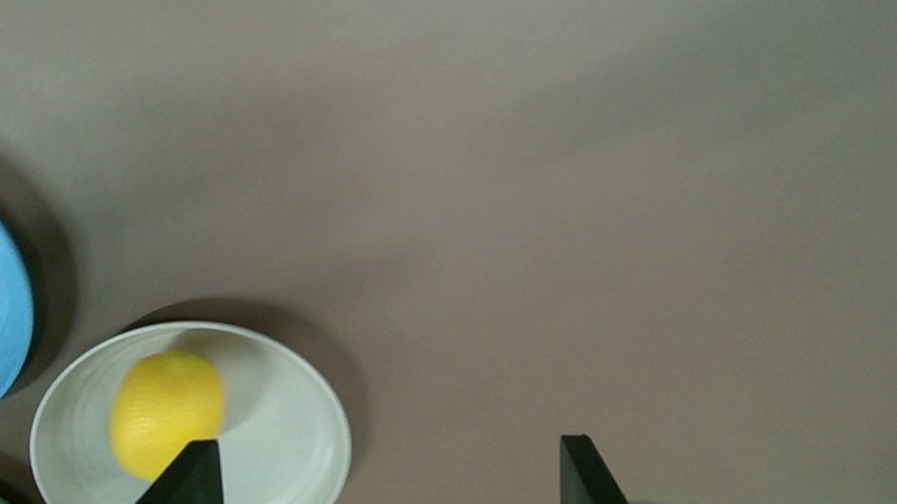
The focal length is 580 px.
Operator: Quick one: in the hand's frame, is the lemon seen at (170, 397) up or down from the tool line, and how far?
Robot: down: 5.2 centimetres
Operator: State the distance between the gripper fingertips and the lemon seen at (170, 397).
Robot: 21.7 centimetres
